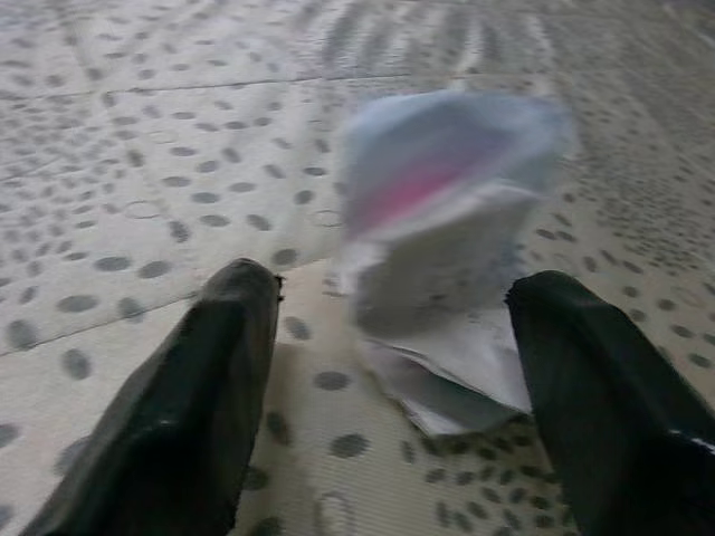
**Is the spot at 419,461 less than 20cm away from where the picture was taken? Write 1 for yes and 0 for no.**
1

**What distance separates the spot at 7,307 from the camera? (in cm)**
Approximately 10.6cm

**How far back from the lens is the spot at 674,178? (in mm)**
Approximately 251mm

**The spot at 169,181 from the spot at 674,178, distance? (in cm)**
Approximately 26.0cm

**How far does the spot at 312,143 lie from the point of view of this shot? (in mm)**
Approximately 179mm

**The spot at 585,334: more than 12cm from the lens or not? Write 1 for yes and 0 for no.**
0

